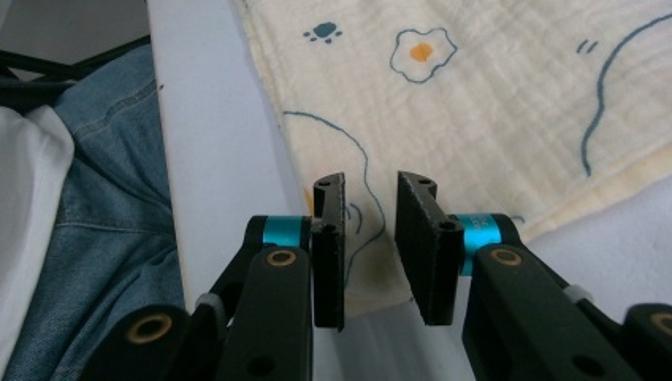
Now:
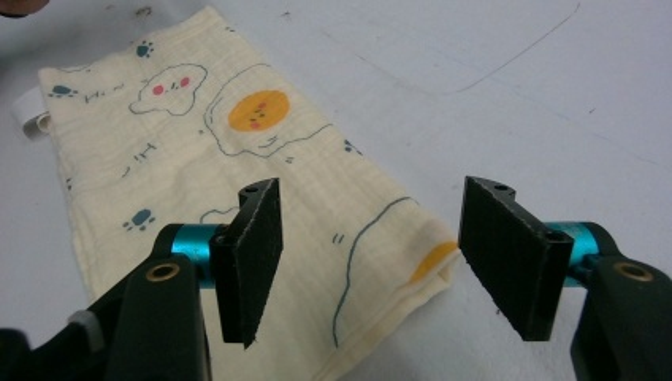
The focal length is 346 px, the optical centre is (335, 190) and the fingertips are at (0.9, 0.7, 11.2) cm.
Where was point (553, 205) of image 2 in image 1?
out of view
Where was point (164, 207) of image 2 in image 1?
[350, 21]
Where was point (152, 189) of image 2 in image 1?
[337, 5]
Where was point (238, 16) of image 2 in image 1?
out of view
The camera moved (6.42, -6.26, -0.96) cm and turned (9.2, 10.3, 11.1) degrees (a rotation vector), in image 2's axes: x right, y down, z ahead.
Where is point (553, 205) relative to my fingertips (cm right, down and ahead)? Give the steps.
Same point in image 1: out of view, so can't triangulate
Depth: about 14.9 cm
Right of the camera = (x - centre x) * depth / focal length = (553 - 335) * 14.9 / 346 = 9.4 cm
Down from the camera = (y - centre y) * depth / focal length = (205 - 190) * 14.9 / 346 = 0.6 cm
From the fingertips = (right, down, depth) - fingertips = (9.4, 0.6, 14.9) - (0.9, 0.7, 11.2) = (8.5, -0.1, 3.7) cm
Between the fingers? no
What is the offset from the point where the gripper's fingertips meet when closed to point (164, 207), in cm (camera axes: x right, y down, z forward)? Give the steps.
Same point in image 1: (350, 21)
Lens distortion: small
Corrected for the turn = (350, 21) rotated by (-9.2, -10.3, -11.1) degrees = (262, 89)
Parallax in y = 89 - 207 = -118 px
Pixels from centre = 89 - 190 = -101 px
Depth = (focal length * move down - pixels from centre * move ahead) / parallax = (346 * (-6.26) - (-101) * (-0.96)) / (-118) = (-2165.96 - 96.96) / (-118) = -2262.92 / (-118) = 19.2 cm
Right of the camera = (x - centre x) * depth / focal length = (164 - 335) * 19.2 / 346 = -9.5 cm
Down from the camera = (y - centre y) * depth / focal length = (207 - 190) * 19.2 / 346 = 0.9 cm
From the fingertips = (right, down, depth) - fingertips = (-9.5, 0.9, 19.2) - (0.9, 0.7, 11.2) = (-10.4, 0.2, 8.0) cm
Between the fingers? no
